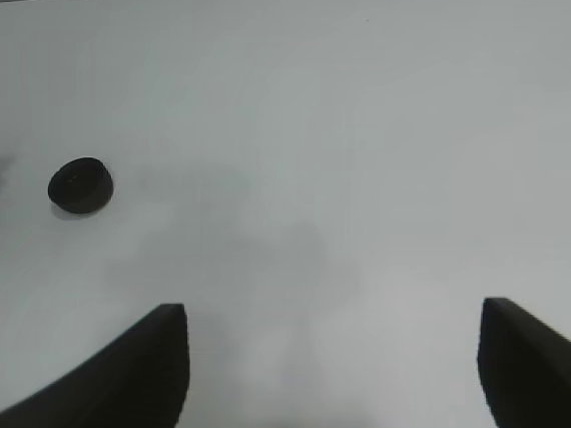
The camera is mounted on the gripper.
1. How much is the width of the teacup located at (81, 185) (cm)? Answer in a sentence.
The real-world width of the teacup located at (81, 185) is close to 4.8 centimeters.
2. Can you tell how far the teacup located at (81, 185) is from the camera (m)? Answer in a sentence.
The camera sees the teacup located at (81, 185) at a depth of 0.421 meters.
